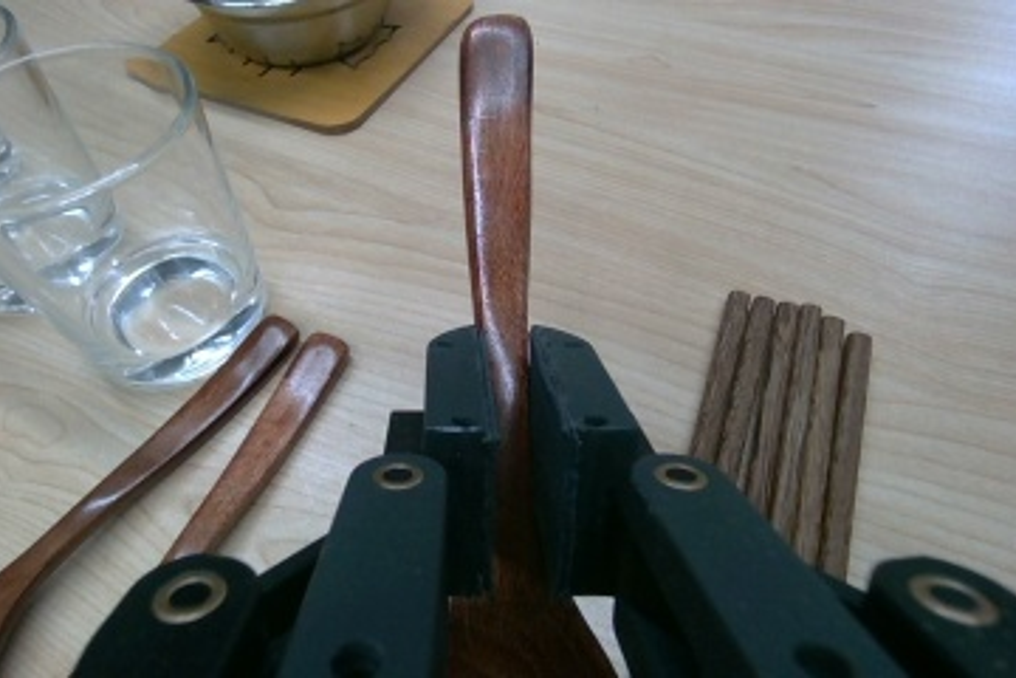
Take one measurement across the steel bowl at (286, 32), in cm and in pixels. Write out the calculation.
Physical size ≈ 7.6 cm
Opposite edges: (218, 32), (373, 32)
Size in pixels = 373 - 218 = 155 px
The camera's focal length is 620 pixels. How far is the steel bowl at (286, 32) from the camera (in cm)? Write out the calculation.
Distance = focal length * physical size / size in pixels = 620 * 7.6 / 155 = 30.4 cm
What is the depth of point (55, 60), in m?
0.176
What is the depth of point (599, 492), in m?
0.075
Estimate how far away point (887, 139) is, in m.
0.261
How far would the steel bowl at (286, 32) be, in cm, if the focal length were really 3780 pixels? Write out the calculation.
Distance = focal length * physical size / size in pixels = 3780 * 7.6 / 155 = 185.3 cm
